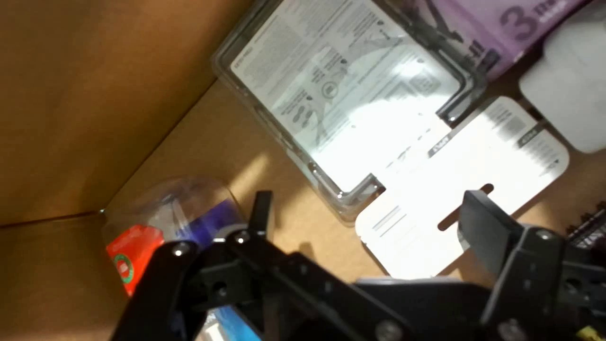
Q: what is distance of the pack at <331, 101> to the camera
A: Close to 193 mm.
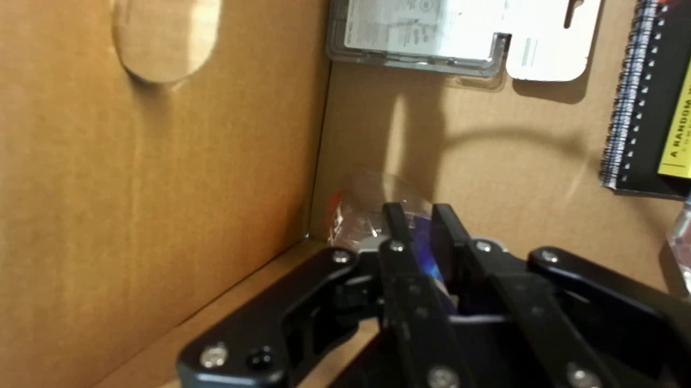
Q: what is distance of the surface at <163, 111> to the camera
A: Close to 146 mm.
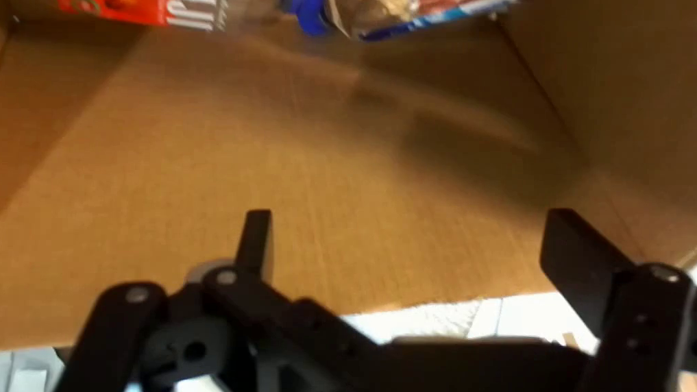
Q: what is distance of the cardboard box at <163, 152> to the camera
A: Close to 280 mm.
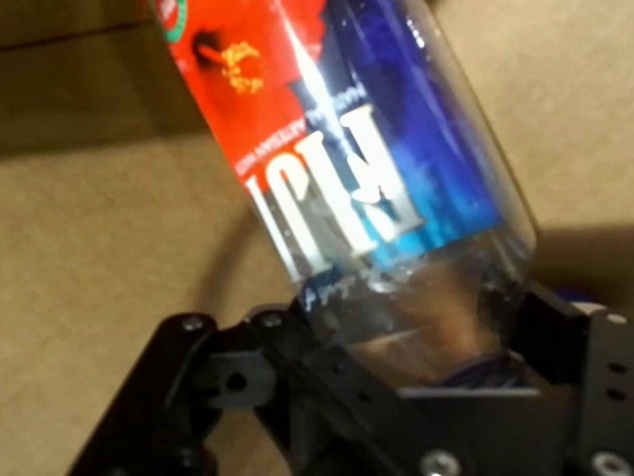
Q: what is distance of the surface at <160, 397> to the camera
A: Close to 92 mm.
